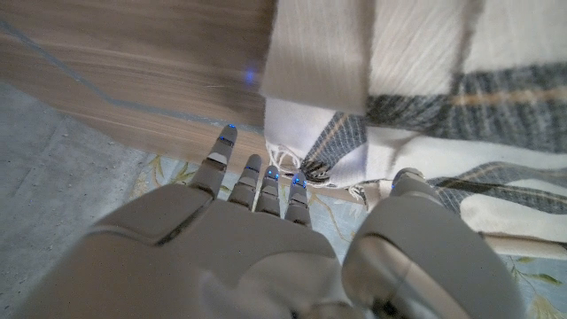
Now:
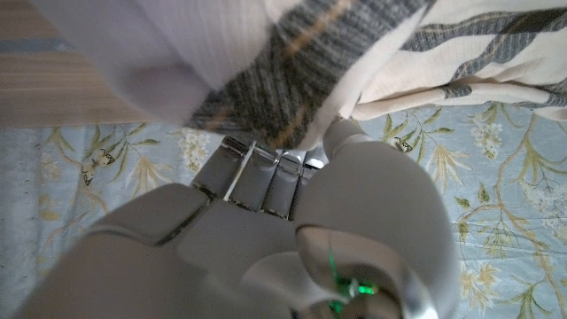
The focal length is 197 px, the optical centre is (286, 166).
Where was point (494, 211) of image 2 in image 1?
out of view
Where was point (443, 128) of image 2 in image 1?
[544, 275]
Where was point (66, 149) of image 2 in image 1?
[158, 173]
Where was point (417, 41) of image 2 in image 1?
[554, 203]
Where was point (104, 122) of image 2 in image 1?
[193, 162]
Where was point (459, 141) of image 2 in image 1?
out of view
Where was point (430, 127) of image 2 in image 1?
[525, 266]
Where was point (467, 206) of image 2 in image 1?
out of view
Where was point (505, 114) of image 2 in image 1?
out of view
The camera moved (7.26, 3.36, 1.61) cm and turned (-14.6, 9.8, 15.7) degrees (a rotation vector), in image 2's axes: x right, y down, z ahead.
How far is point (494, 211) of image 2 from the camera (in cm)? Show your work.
Match in image 1: out of view, so can't triangulate
Depth by eye ≈ 44.9 cm
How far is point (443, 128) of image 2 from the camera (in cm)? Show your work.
Match in image 1: (544, 275)
Lens distortion: small, but non-square pixels can throw off triangulation
Depth by eye ≈ 46.1 cm
